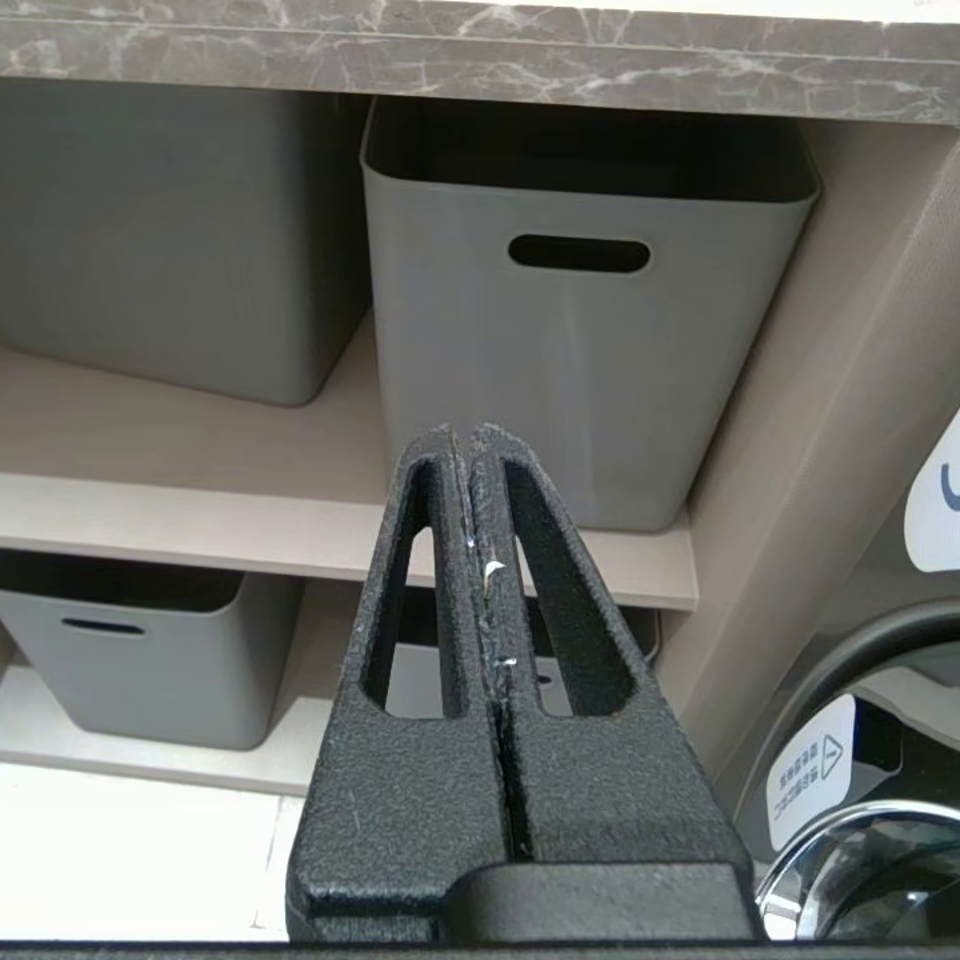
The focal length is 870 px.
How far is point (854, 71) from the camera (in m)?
0.33
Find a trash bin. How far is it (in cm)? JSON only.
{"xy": [583, 228], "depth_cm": 48.4}
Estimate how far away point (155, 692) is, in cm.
91.3
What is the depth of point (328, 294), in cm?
75.1
